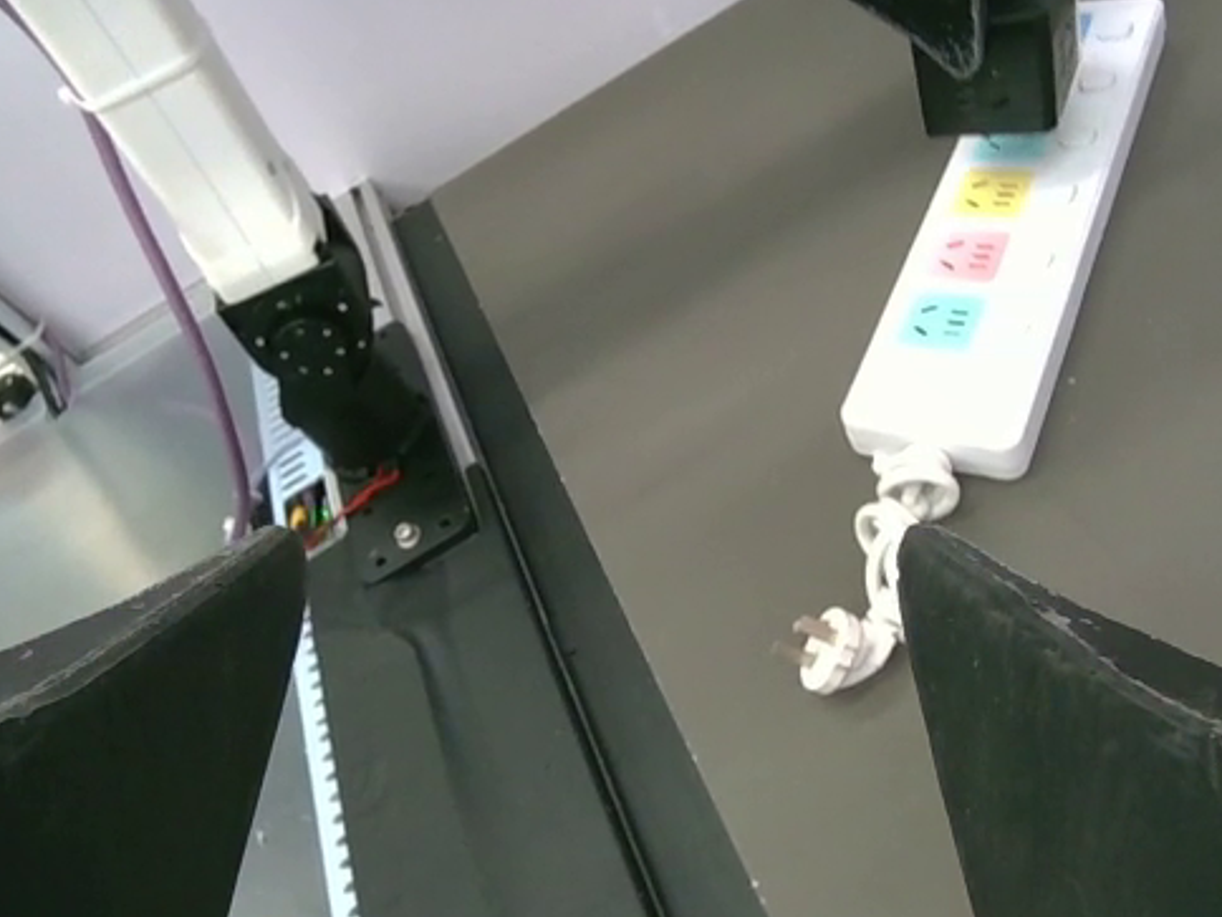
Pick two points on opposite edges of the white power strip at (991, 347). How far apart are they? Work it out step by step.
Real span ≈ 8.1 cm
Endpoints: (885, 312), (1060, 370)
Apparent span = √((1060 - 885)² + (370 - 312)²) = 184 px
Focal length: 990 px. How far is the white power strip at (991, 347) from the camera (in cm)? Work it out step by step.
Distance = focal length · real span / apparent span = 990 · 8.1 / 184 = 43.6 cm
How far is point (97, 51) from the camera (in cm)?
38.6
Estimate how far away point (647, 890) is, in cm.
37.8
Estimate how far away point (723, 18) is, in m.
0.748
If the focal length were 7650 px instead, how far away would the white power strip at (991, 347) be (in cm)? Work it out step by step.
Distance = focal length · real span / apparent span = 7650 · 8.1 / 184 = 336.8 cm
